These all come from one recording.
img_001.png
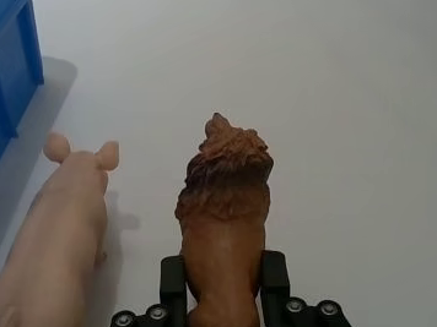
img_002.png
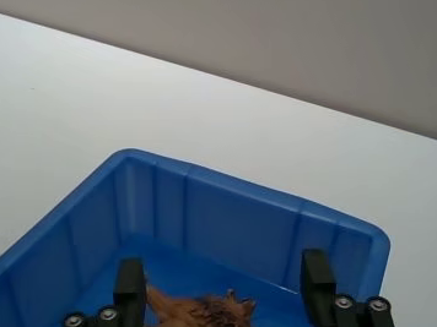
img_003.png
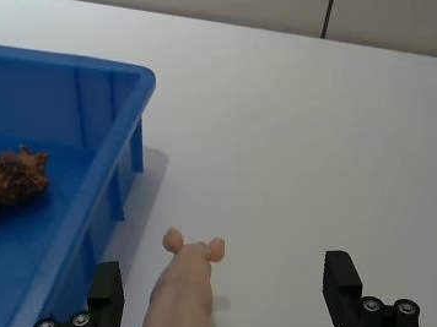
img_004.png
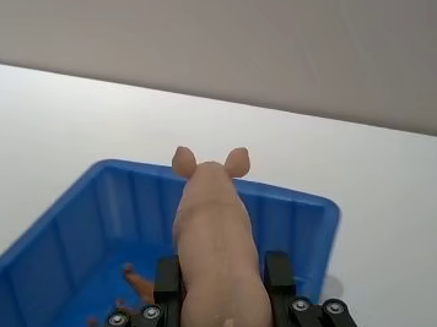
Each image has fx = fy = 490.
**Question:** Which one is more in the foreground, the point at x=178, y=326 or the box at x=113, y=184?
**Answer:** the point at x=178, y=326

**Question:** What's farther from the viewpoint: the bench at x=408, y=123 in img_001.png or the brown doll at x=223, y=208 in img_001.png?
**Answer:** the bench

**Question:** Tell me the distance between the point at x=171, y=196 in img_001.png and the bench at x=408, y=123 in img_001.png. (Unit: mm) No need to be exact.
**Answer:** 158 mm

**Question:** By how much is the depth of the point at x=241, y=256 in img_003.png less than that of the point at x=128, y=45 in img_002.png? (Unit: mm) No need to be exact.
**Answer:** 327 mm

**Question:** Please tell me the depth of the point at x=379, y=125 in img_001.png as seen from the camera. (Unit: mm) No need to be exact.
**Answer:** 297 mm

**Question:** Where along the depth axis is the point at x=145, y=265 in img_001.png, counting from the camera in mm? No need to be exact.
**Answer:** 215 mm

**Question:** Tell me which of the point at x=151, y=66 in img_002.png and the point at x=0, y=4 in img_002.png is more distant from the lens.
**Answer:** the point at x=0, y=4 in img_002.png

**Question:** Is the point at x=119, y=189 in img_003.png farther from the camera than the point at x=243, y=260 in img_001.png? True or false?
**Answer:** true

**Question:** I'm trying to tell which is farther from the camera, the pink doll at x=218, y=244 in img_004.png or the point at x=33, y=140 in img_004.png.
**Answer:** the point at x=33, y=140 in img_004.png

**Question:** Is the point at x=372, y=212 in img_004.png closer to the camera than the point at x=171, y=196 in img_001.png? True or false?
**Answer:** false

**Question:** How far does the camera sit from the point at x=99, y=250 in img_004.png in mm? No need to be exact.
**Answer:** 366 mm

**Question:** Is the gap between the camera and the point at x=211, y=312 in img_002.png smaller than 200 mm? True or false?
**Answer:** false

